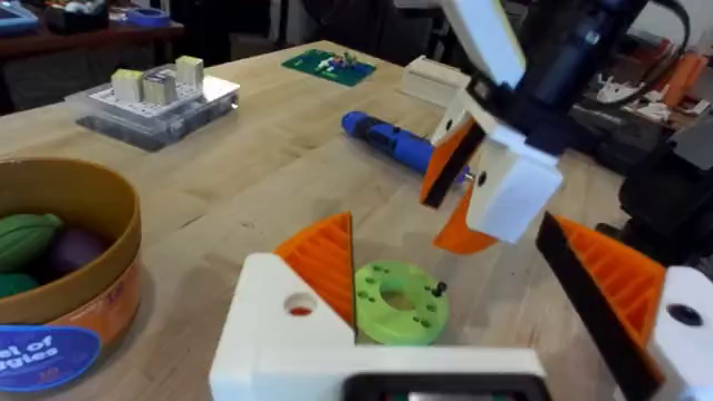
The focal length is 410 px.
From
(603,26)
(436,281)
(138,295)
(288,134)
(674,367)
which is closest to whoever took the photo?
(674,367)

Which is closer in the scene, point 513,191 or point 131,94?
point 513,191

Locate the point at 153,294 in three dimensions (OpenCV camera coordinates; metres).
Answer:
(-0.167, 0.077, 0.331)

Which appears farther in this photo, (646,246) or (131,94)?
(131,94)

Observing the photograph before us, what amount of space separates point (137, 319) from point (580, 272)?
30.5cm

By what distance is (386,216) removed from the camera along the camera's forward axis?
0.475 metres

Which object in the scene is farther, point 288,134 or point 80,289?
point 288,134

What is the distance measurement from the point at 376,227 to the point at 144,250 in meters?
0.233

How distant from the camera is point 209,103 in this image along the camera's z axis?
0.566 metres

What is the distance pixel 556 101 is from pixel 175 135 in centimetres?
45.1

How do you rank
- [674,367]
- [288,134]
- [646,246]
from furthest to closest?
[288,134], [646,246], [674,367]

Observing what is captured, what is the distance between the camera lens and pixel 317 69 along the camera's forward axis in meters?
0.844

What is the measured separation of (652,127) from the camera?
72.8cm

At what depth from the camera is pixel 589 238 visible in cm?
15.1

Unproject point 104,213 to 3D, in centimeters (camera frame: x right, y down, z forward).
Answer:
(-19.7, 1.0, 31.6)

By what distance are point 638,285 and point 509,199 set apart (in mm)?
123

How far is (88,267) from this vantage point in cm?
22.0

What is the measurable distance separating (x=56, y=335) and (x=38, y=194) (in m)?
0.128

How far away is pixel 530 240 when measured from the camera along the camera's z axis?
1.580ft

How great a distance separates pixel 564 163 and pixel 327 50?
58.3cm

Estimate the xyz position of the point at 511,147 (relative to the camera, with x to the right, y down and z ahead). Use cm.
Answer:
(9.2, -3.1, 24.2)

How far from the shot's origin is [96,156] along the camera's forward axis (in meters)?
0.469

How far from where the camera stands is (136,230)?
0.261m
